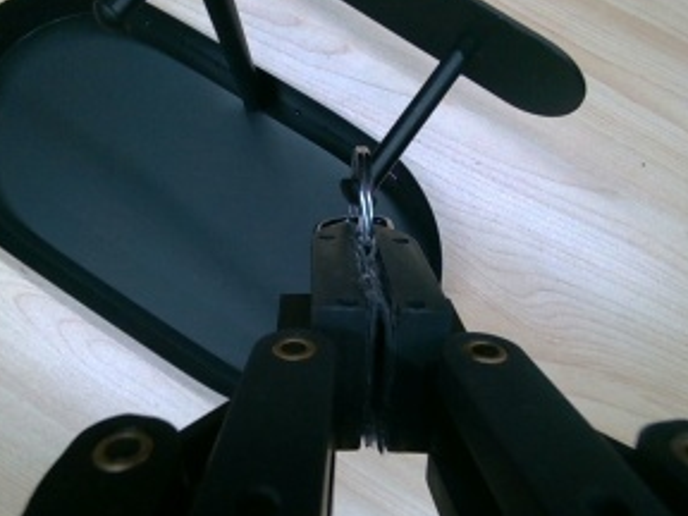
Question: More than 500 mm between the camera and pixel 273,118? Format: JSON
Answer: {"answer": false}

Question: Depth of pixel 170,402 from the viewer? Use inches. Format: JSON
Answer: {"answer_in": 11.4}

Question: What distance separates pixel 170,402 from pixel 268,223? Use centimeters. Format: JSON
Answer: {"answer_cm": 11.6}

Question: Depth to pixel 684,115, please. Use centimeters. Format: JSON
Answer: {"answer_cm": 31.7}

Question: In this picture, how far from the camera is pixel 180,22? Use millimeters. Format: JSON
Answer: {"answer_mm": 295}

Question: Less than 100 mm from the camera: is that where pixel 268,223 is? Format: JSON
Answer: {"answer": false}

